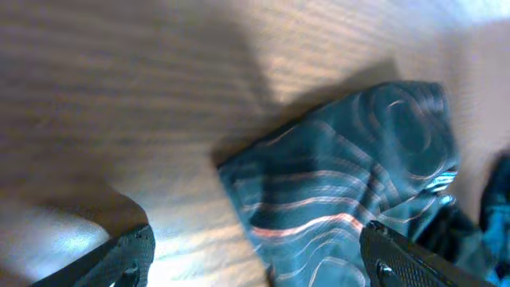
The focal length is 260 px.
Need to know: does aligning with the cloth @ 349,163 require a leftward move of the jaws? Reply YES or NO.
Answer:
NO.
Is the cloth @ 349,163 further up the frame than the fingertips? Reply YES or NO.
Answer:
YES.
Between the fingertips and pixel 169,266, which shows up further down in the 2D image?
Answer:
Pixel 169,266.
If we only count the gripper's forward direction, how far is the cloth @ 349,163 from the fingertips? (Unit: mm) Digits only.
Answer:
43
